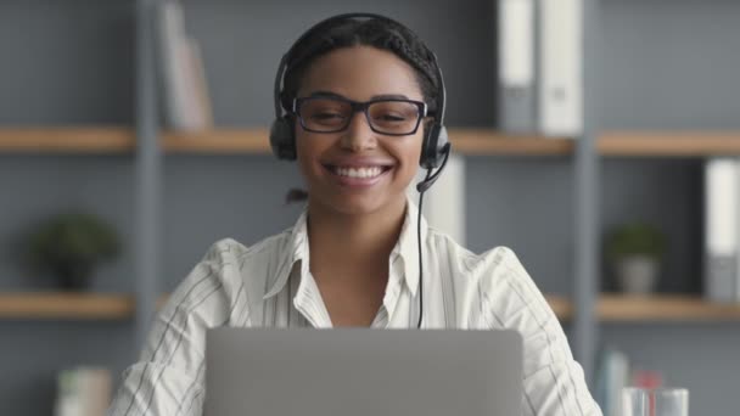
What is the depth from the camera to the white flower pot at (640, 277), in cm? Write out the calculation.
Edges: (615, 273), (659, 273)
Actual size parallel to the image plane ≈ 11.8 cm
Size in pixels = 659 - 615 = 44 px
Focal length ≈ 2000 px
Depth = focal length * actual size / size in pixels = 2000 * 11.8 / 44 = 536.4 cm
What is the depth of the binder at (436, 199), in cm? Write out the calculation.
Edges: (458, 154), (458, 243)
Actual size parallel to the image plane ≈ 22.7 cm
Size in pixels = 243 - 154 = 89 px
Depth = focal length * actual size / size in pixels = 2000 * 22.7 / 89 = 510.1 cm
